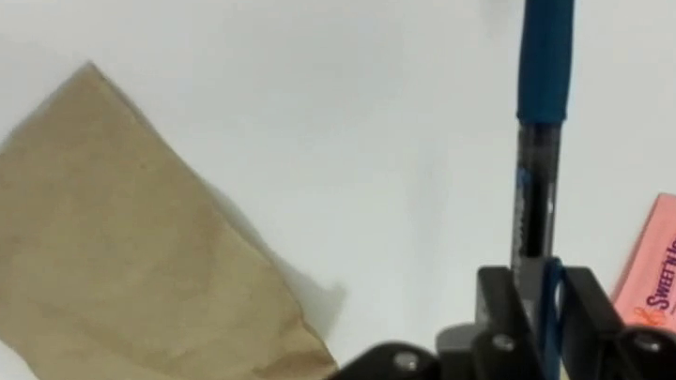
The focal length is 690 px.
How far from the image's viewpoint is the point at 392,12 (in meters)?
0.252

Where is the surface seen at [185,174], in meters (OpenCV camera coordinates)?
(-0.057, -0.005, 0.270)

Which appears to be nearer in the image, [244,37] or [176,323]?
[244,37]

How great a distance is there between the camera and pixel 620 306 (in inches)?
10.42

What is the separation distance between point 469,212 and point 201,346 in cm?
12.1

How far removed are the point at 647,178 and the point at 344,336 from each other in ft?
0.444

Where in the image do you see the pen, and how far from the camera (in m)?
[546, 38], 0.157 m

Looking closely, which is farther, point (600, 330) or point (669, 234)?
point (669, 234)

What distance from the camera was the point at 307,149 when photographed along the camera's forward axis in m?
0.265

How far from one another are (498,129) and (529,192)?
9.8 centimetres

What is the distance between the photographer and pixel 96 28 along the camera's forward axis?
261 millimetres

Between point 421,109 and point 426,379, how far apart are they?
15.8 cm

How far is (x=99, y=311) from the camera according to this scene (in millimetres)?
282

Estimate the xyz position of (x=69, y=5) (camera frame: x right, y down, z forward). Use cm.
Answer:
(-9.4, -6.5, 26.0)

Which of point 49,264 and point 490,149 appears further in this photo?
point 49,264

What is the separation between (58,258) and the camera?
0.279m

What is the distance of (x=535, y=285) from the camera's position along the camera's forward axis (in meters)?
0.164

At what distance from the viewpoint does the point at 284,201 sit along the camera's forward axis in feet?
0.886
